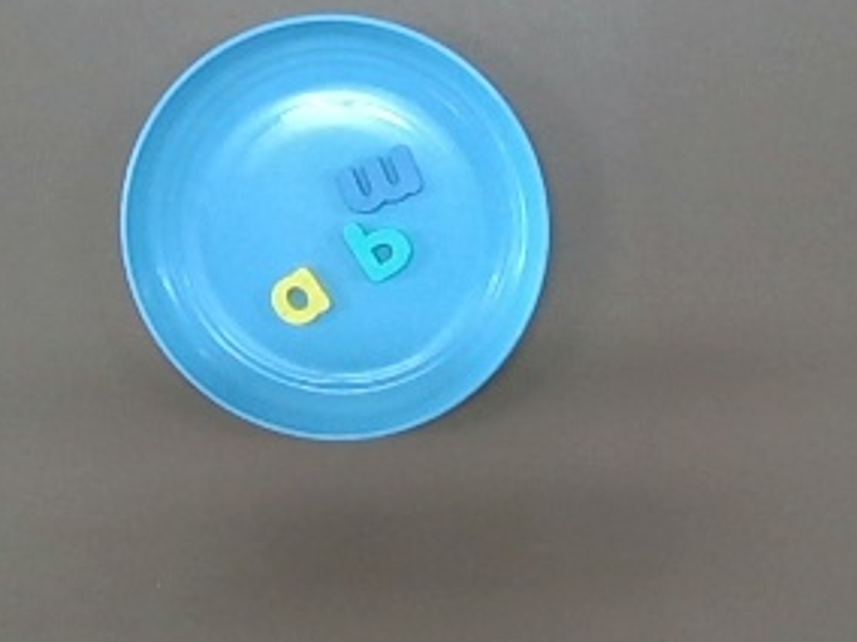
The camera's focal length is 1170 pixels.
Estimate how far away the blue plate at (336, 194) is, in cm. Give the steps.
Real size ≈ 19.7 cm
Opposite edges: (122, 227), (547, 227)
Size in pixels = 547 - 122 = 425 px
Depth = focal length · real size / size in pixels = 1170 · 19.7 / 425 = 54.2 cm
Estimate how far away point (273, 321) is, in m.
0.563
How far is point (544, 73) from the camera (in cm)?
55.1
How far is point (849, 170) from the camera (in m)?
0.559
